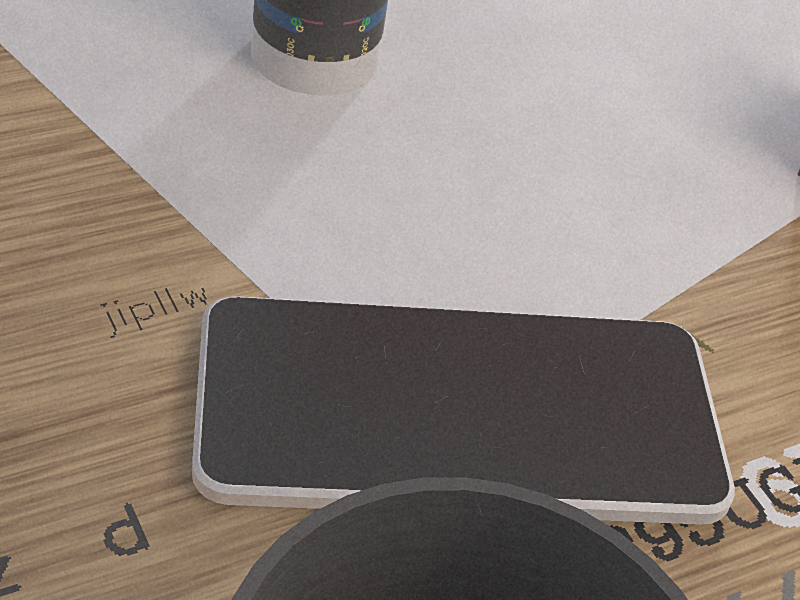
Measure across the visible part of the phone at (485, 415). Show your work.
Real span ≈ 15.3 cm
Edges: (197, 398), (719, 429)
Span in pixels = √((719 - 197)² + (429 - 398)²) = 523 px
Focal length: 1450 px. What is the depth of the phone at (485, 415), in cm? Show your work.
Distance = focal length · real span / span in pixels = 1450 · 15.3 / 523 = 42.4 cm
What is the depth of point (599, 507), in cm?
40.5
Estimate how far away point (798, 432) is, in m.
0.444
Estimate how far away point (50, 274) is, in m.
0.449
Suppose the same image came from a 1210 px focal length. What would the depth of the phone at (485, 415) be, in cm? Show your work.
Distance = focal length · real span / span in pixels = 1210 · 15.3 / 523 = 35.4 cm
